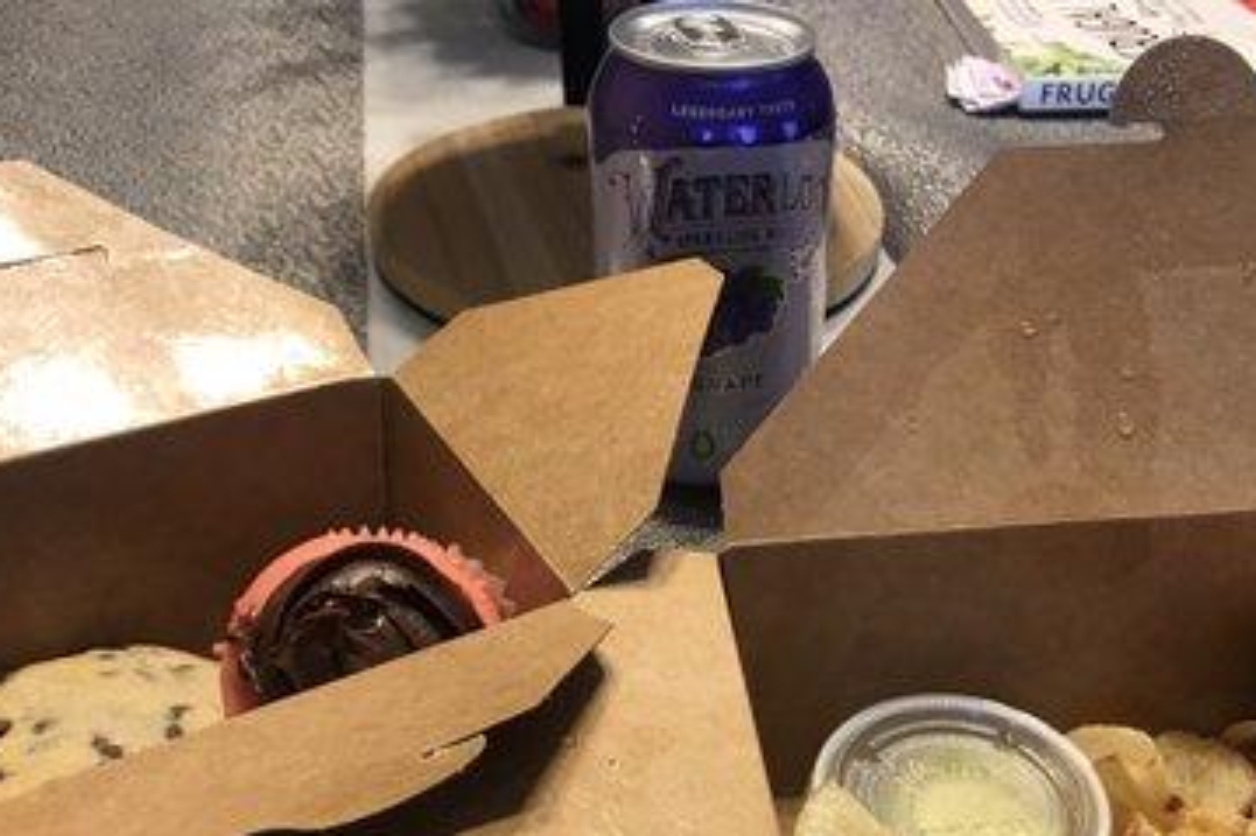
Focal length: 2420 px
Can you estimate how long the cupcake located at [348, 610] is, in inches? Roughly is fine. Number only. 2
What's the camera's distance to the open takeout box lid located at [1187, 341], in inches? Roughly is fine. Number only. 21
